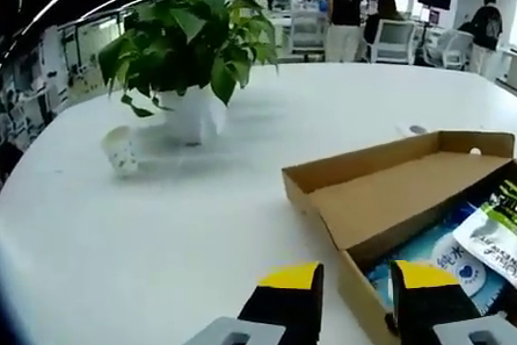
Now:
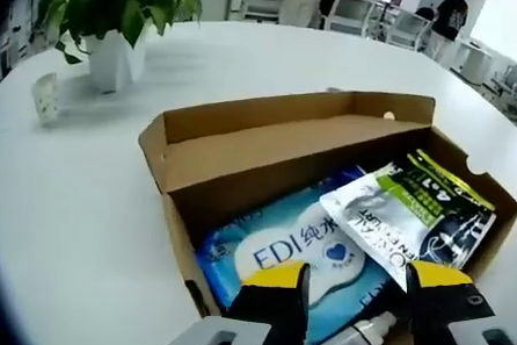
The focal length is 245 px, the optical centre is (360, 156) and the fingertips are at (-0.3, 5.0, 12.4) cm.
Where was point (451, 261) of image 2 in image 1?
out of view
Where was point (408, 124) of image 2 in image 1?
[495, 159]
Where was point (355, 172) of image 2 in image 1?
[468, 208]
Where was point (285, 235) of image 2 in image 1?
[426, 265]
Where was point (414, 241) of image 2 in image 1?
out of view
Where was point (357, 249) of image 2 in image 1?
[481, 266]
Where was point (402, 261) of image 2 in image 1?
[513, 270]
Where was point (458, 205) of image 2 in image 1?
out of view
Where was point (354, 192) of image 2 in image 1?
[472, 224]
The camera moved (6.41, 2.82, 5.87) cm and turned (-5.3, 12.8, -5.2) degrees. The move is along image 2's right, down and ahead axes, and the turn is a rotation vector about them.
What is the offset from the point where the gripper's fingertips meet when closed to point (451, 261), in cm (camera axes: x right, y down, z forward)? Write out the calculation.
Same point in image 1: out of view, so can't triangulate
Depth ≈ 17.6 cm
Right of the camera ≈ 7.4 cm
Down from the camera ≈ 8.6 cm
Offset = (right, down, depth) - fingertips = (7.4, 8.6, 17.6) - (-0.3, 5.0, 12.4) = (7.7, 3.6, 5.2) cm
Is that point where the fingertips would close? no
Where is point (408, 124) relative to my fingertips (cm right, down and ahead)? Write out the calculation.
Same point in image 1: (495, 159)
Lens distortion: too large to triangulate
Depth ≈ 30.1 cm
Right of the camera = (x - centre x) * depth / focal length = (408 - 360) * 30.1 / 245 = 5.9 cm
Down from the camera = (y - centre y) * depth / focal length = (124 - 156) * 30.1 / 245 = -3.9 cm
Offset = (right, down, depth) - fingertips = (5.9, -3.9, 30.1) - (-0.3, 5.0, 12.4) = (6.2, -8.9, 17.7) cm
Is that point where the fingertips would close? no
